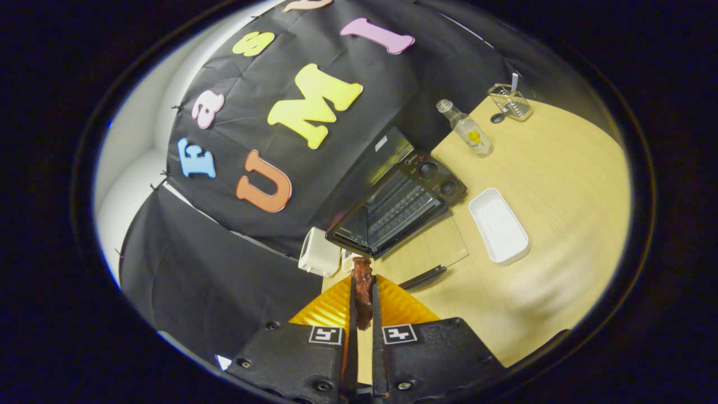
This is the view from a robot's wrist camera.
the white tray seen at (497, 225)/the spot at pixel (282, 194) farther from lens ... spot at pixel (282, 194)
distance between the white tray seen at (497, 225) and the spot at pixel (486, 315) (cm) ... 19.6
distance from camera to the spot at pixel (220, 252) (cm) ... 69.8
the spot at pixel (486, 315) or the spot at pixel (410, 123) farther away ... spot at pixel (410, 123)
